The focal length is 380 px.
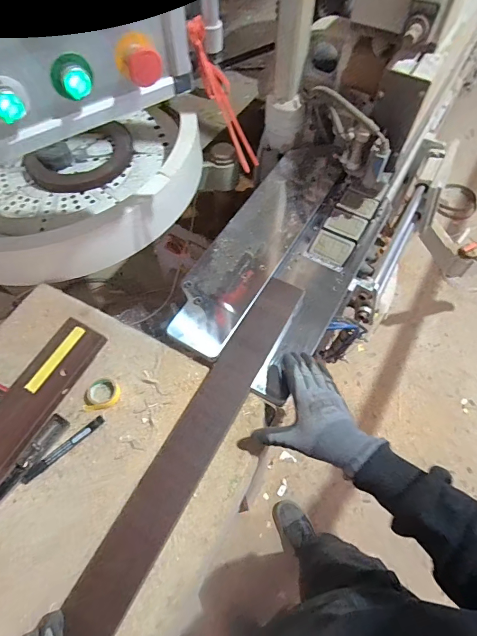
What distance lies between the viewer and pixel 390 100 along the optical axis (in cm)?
66.7

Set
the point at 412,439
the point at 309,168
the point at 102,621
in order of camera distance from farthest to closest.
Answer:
1. the point at 412,439
2. the point at 309,168
3. the point at 102,621

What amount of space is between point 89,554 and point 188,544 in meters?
0.13

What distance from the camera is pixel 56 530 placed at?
1.703 ft

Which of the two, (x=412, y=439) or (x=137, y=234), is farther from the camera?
(x=412, y=439)

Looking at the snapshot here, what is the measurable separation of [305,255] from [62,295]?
1.530 feet

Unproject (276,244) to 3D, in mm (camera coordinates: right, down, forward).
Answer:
(74, -142, 727)

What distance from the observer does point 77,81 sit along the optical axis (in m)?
0.39

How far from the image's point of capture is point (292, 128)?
0.82 m

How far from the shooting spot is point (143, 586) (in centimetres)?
48.5

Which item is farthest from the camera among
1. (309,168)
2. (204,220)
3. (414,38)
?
(204,220)

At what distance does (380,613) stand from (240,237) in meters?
0.59

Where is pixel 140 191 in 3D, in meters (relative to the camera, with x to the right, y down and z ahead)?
(-0.182, -0.234, 0.694)

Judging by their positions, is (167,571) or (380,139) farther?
(380,139)

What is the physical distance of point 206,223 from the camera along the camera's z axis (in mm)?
1105

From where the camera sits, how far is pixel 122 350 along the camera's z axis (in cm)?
64.0

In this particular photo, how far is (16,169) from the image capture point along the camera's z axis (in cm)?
84.0

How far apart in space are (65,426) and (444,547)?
0.52m

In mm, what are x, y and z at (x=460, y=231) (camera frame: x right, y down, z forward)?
(1198, -470, 2031)

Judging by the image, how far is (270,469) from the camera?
1.42m

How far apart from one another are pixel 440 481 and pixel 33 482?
1.785 feet

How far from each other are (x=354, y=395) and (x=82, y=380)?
1226mm

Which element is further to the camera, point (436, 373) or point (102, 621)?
point (436, 373)
